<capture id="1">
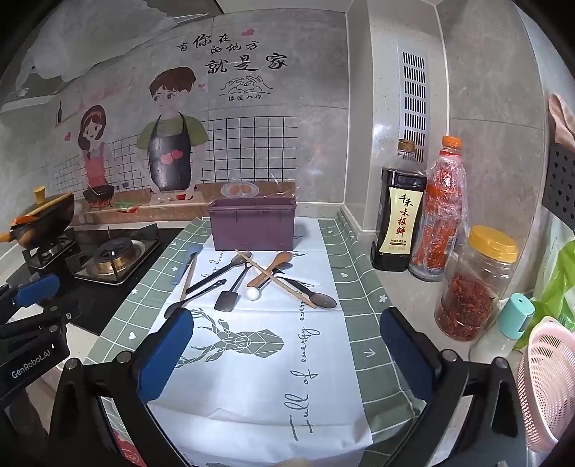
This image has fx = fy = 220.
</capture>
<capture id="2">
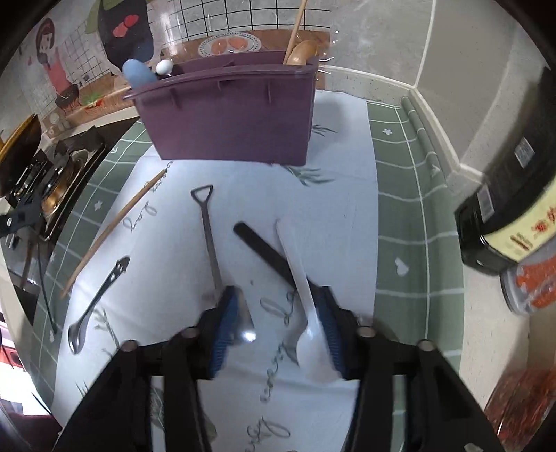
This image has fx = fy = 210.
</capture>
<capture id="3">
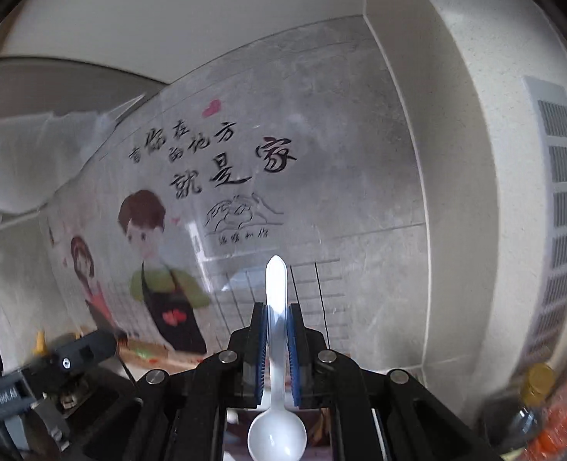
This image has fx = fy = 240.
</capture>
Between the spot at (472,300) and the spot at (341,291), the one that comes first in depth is the spot at (472,300).
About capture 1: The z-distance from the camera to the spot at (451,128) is 342 mm.
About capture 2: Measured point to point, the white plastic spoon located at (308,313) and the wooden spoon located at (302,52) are 230 mm apart.
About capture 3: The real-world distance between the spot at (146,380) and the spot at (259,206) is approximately 327 mm.
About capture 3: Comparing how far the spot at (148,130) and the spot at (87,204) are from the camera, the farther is the spot at (87,204).
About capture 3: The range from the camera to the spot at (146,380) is 56 mm.
